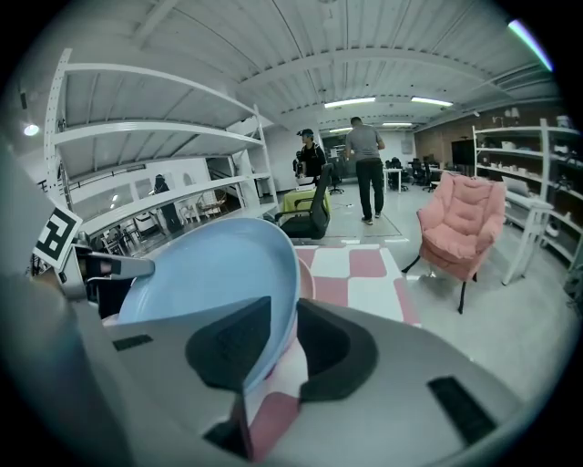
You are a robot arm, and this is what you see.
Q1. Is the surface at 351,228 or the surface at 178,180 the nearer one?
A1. the surface at 351,228

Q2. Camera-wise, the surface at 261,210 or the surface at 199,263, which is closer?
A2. the surface at 199,263

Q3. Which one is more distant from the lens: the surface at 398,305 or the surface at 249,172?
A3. the surface at 249,172

